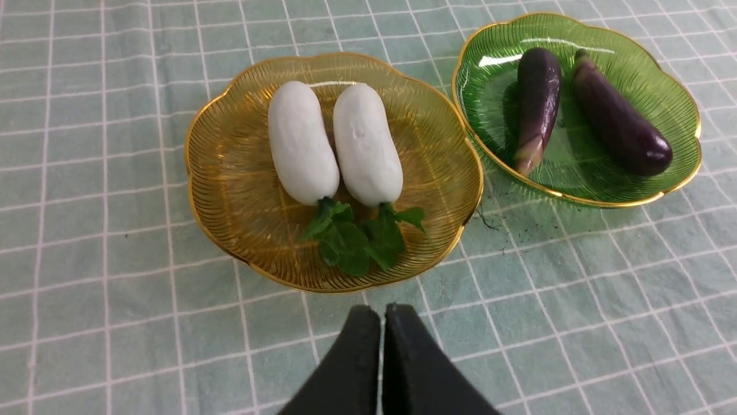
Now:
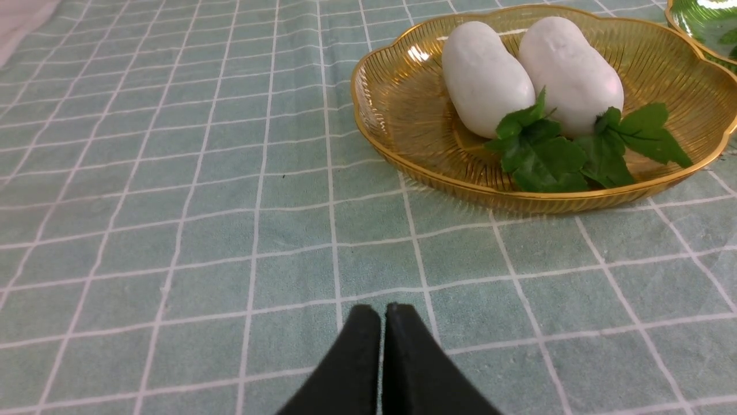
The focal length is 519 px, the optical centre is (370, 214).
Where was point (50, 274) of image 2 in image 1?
out of view
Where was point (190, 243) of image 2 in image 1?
[47, 315]
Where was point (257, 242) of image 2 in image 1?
[108, 313]
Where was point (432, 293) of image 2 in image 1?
[252, 356]
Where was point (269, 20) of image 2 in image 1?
[94, 6]
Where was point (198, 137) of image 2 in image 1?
[36, 182]
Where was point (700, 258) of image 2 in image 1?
[433, 316]
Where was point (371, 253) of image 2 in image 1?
[206, 320]
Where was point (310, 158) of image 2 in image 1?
[150, 213]
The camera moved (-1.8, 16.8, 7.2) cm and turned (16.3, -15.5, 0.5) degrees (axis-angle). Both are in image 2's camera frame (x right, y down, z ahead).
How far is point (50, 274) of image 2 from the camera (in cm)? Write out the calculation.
In image 1: out of view, so can't triangulate
Estimated depth ≈ 30.8 cm
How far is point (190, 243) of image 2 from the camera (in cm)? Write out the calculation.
In image 1: (47, 315)
Lens distortion: small
Without the rotation = (47, 315) rotated by (-16.3, 15.5, -0.5) degrees = (199, 461)
Parallax in y = 461 - 243 = 218 px
Pixels from centre = 461 - 214 = 247 px
Depth = (focal length · move down - pixels from centre · move ahead) / parallax = (519 · 16.8 - 247 · 7.2) / 218 = (8719.2 - 1778.4) / 218 = 6940.8 / 218 = 31.8 cm
